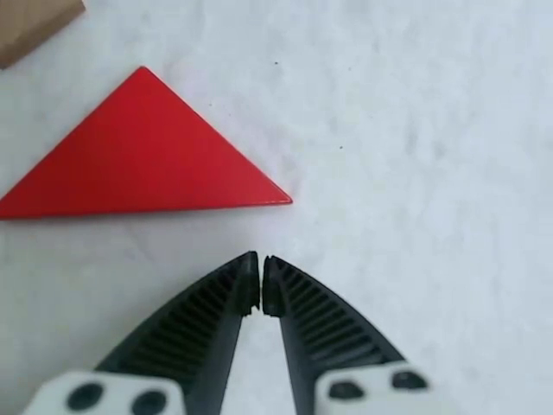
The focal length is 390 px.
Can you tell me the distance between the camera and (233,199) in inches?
5.20

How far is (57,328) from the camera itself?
12.7cm

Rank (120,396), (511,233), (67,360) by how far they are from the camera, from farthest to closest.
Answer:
1. (511,233)
2. (67,360)
3. (120,396)

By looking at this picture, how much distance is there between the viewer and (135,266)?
5.18 inches

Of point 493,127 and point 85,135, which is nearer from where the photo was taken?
point 85,135

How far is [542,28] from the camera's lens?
166 mm

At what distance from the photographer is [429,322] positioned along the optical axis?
0.146 meters

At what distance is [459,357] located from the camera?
0.147 metres

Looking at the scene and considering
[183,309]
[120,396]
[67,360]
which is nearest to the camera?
[120,396]

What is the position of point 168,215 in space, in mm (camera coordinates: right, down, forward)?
(-35, 5, 134)

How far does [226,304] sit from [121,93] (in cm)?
7.7

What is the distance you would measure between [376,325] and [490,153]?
82 mm

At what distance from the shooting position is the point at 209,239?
0.136m

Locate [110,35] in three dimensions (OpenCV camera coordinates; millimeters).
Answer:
(-56, -58, 137)

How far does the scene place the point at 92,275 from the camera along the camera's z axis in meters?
0.129

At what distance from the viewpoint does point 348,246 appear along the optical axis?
144 mm

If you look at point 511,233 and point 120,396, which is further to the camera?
point 511,233

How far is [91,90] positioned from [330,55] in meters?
0.087

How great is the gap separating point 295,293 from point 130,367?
0.044 metres

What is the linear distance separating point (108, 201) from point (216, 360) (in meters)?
0.064

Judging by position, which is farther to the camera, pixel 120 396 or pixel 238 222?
pixel 238 222

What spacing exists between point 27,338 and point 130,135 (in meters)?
0.073

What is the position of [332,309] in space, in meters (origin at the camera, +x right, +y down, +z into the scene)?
(0.015, 0.027, 0.099)
